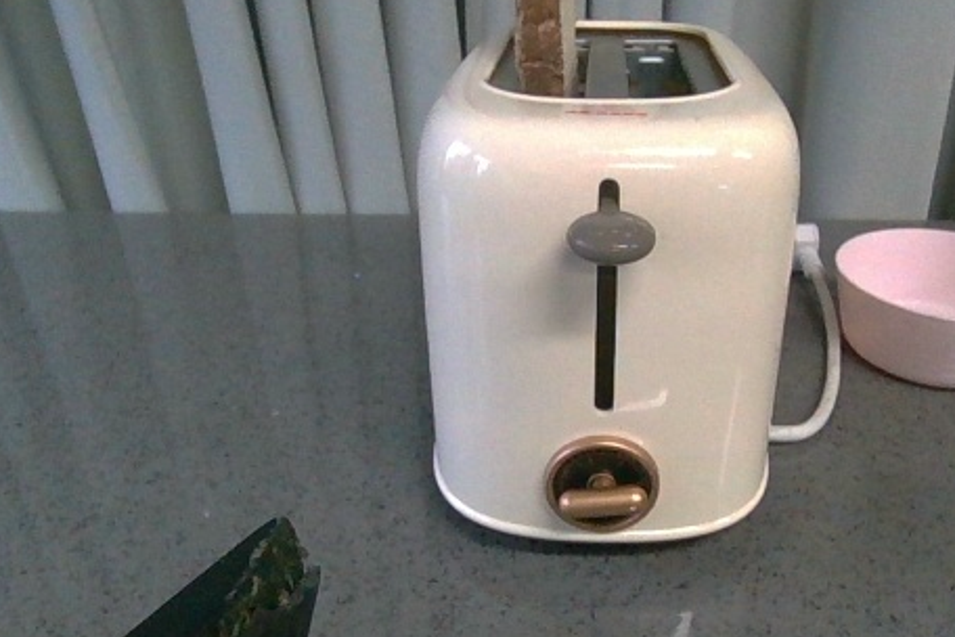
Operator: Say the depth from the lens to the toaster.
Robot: 22.4 cm.
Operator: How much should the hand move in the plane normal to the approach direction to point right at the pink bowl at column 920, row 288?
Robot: Right by 20.1 cm / down by 14.1 cm.
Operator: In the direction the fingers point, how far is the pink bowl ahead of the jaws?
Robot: 36.3 cm.
